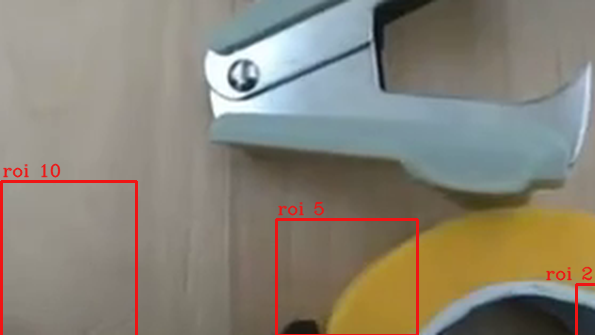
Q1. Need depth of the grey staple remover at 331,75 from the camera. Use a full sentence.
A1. The camera sees the grey staple remover at 331,75 at a depth of 102 mm.

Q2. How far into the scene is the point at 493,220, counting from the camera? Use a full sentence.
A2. From the viewpoint of this photo, the point at 493,220 is 94 mm away.

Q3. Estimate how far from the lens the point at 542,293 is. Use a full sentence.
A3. The distance from the camera to the point at 542,293 is 90 mm.

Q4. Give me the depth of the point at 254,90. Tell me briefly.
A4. The point at 254,90 sits 105 mm from the camera.

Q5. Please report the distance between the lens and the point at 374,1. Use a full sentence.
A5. From where the picture was taken, the point at 374,1 is about 100 mm away.

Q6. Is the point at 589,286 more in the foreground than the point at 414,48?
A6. yes

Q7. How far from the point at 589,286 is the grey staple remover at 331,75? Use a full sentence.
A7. A string stretched from the grey staple remover at 331,75 to the point at 589,286 would measure 46 mm.

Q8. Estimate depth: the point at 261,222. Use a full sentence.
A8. The point at 261,222 appears at a camera distance of 113 mm.

